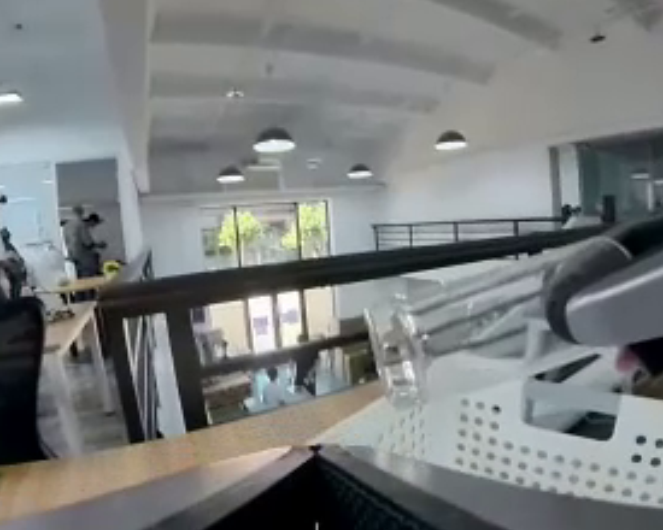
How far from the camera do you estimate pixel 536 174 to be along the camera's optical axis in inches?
227.11

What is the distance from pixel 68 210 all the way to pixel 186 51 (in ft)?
8.277

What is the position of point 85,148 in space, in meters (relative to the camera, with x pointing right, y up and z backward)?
(-3.137, 1.525, -4.006)

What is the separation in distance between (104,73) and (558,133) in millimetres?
6640

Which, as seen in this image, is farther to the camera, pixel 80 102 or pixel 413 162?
pixel 413 162

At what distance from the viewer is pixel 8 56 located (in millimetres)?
3053

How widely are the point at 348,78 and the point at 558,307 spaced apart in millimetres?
6020

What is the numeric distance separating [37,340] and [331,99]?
18.494 feet

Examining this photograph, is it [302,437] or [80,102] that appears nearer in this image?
[302,437]

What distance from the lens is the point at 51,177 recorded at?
3.800 meters

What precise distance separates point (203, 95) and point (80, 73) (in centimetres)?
170.1

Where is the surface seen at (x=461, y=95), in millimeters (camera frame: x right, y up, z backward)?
(2428, 3151, -6265)

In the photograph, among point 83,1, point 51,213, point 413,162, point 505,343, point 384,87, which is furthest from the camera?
point 413,162

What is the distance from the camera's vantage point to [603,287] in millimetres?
121

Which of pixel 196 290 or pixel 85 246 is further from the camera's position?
pixel 85 246

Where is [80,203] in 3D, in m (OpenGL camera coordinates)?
(-3.215, 0.809, -4.078)

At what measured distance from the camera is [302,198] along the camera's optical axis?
22.042 ft

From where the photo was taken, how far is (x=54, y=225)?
3861 millimetres

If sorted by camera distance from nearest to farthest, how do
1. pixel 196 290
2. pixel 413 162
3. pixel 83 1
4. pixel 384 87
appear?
pixel 196 290
pixel 83 1
pixel 384 87
pixel 413 162

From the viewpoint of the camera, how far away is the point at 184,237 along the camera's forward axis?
6.041 m

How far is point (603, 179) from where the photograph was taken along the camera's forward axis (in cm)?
609.2

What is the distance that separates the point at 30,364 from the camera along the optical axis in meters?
0.708

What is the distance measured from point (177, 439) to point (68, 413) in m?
1.006
